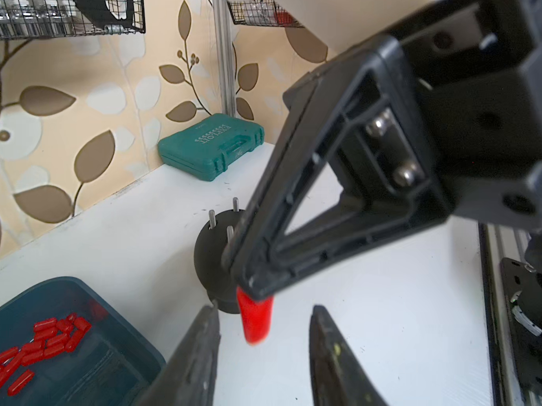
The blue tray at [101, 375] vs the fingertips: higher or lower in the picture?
In the picture, the blue tray at [101, 375] appears lower than the fingertips.
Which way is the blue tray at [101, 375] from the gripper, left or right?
Left, I think.
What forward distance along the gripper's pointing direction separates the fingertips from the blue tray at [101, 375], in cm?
11.0cm.
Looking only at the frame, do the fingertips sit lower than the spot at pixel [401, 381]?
No.
